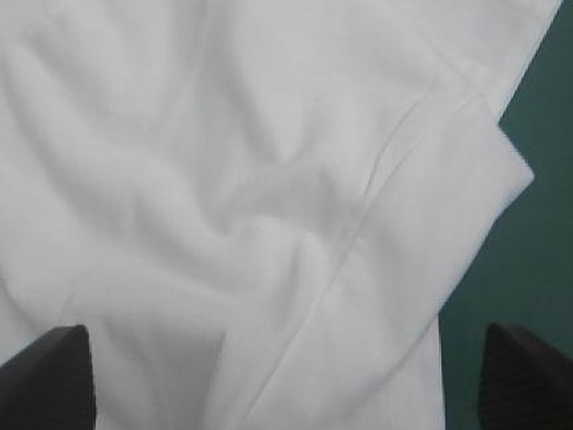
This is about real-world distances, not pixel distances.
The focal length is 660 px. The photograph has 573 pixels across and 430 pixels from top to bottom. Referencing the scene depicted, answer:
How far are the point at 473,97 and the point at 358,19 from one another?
0.184 ft

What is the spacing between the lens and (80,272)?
0.270 m

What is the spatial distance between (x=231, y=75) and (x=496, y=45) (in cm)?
10.6

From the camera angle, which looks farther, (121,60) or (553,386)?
(121,60)

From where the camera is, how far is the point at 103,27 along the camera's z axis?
0.280 metres

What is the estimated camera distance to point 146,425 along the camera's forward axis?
0.260 meters

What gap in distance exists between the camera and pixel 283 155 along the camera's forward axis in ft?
0.867

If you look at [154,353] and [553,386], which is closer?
[553,386]

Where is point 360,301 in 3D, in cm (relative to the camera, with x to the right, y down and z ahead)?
(2.9, 3.3, 25.3)

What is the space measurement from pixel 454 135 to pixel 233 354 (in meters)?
0.122

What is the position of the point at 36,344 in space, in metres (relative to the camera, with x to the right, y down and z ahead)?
(-0.042, 0.021, 0.110)

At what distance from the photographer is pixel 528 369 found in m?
0.102

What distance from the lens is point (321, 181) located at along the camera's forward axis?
26.2 centimetres

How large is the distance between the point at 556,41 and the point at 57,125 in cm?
20.5

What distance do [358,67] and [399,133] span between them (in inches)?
1.27

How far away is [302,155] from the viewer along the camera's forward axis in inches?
10.36

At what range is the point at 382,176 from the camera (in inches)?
10.13

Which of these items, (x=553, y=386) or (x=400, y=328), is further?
(x=400, y=328)

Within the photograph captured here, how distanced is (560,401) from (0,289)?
0.239 metres

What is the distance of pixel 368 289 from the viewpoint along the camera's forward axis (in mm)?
253

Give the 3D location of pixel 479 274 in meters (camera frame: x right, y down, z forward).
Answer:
(0.073, 0.023, 0.252)
